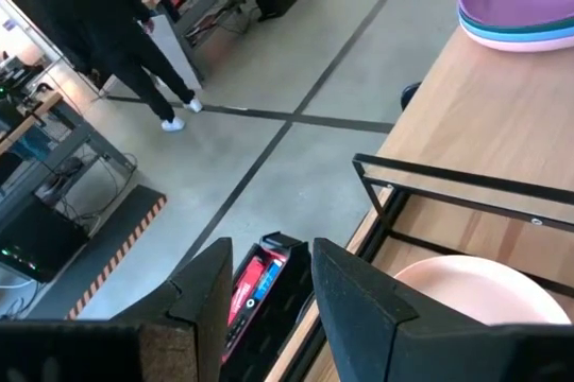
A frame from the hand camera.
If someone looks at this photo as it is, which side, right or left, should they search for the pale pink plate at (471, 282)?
Right.
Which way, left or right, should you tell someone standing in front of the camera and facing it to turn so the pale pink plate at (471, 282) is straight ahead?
Left.
